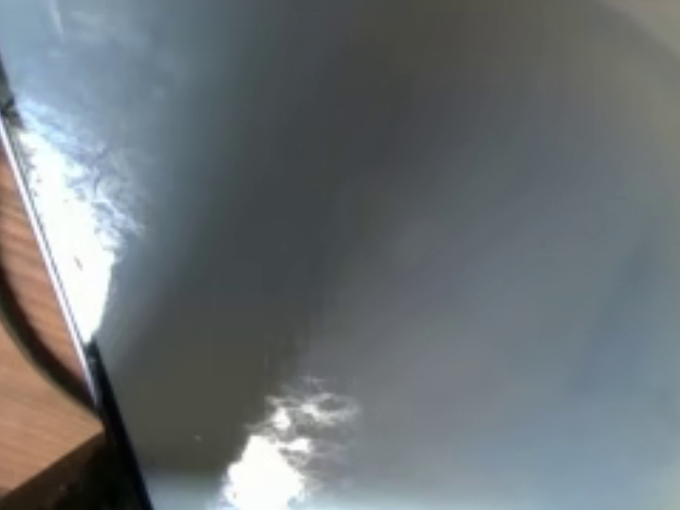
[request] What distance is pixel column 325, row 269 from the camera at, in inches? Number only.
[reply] 3.0
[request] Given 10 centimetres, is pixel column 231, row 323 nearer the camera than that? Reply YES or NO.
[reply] YES
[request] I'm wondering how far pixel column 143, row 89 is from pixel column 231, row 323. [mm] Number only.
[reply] 21
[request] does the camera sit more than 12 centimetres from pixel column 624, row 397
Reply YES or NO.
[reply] NO
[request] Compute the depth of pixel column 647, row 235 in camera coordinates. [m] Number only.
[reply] 0.068
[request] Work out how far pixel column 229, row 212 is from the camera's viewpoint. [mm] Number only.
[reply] 76
